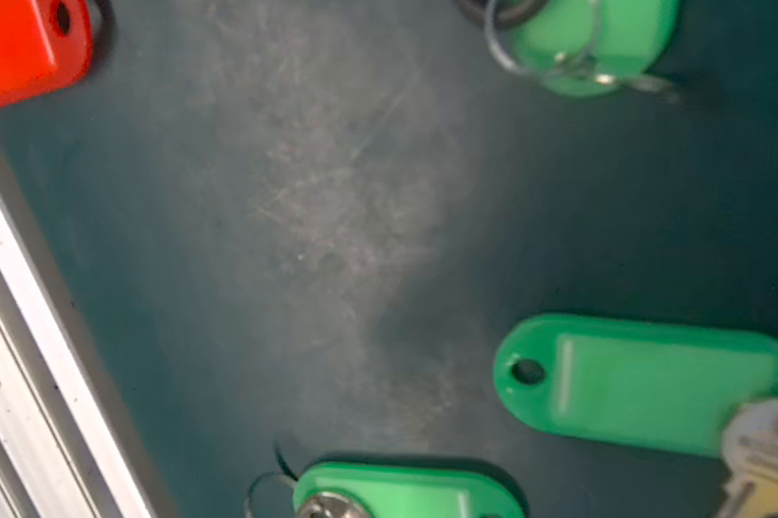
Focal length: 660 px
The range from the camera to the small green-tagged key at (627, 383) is 112 millimetres.
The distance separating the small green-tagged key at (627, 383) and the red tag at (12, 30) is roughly 130 millimetres.
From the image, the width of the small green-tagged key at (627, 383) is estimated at 21 millimetres.
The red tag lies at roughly 130 millimetres from the camera.
